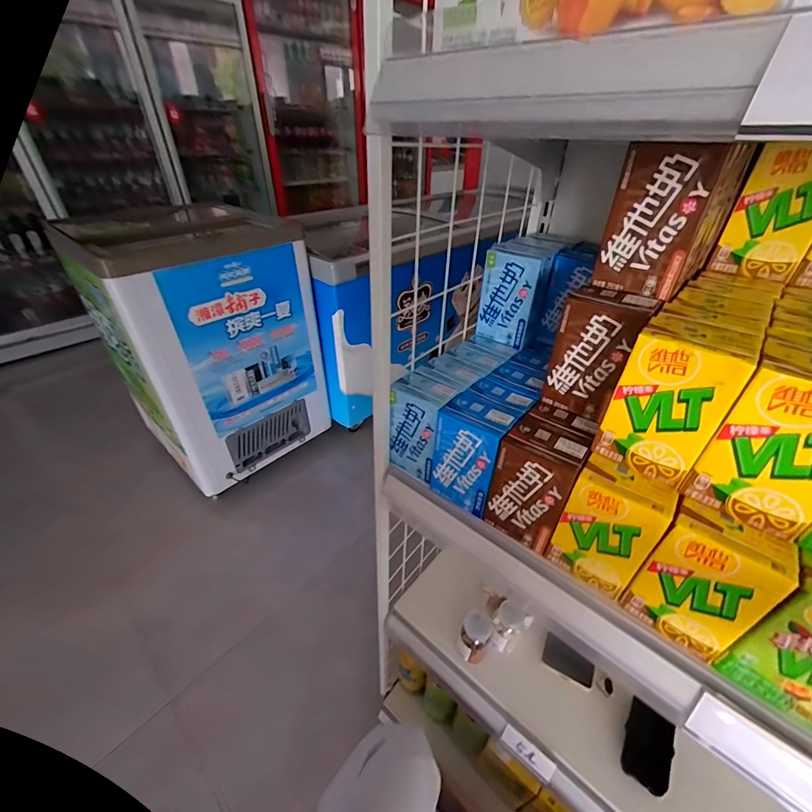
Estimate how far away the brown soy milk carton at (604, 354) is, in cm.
33.1
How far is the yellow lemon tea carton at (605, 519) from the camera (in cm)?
30.8
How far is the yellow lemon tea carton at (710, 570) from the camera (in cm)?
27.2
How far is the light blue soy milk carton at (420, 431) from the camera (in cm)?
40.6
